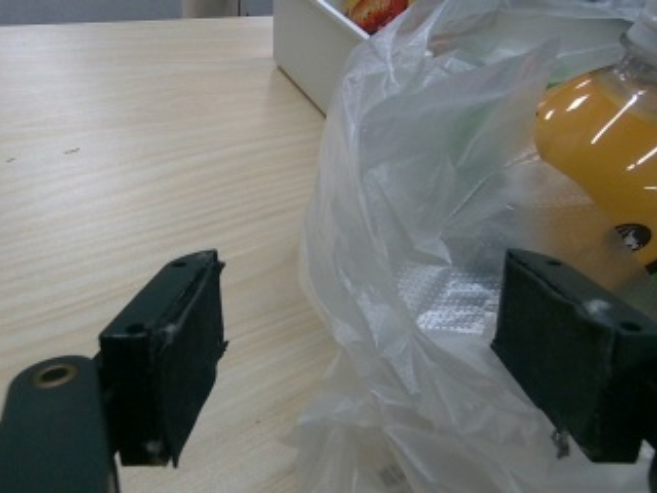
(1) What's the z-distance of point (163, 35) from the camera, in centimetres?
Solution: 41.8 centimetres
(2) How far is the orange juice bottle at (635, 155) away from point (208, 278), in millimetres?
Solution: 106 millimetres
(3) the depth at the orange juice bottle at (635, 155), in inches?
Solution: 4.3 inches
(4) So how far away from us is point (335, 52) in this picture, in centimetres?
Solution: 31.4 centimetres
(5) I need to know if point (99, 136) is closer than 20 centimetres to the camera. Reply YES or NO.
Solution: NO
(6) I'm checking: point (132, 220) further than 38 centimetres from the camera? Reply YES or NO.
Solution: NO
